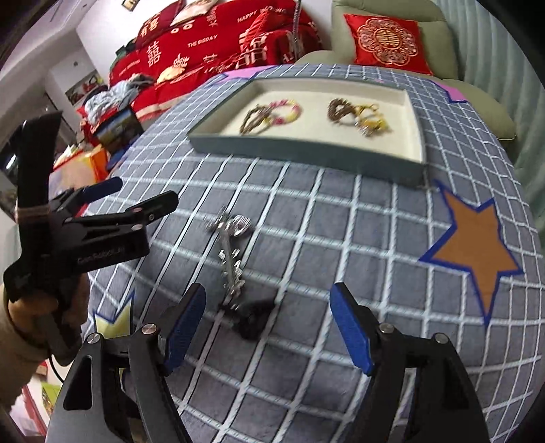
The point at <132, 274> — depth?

Close to 197 millimeters.

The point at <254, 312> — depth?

Close to 143 millimeters.

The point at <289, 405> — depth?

Close to 109 millimeters.

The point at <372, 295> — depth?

Close to 136 millimeters.

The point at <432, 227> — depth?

Close to 147 millimeters.

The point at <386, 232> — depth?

Close to 157 millimeters.

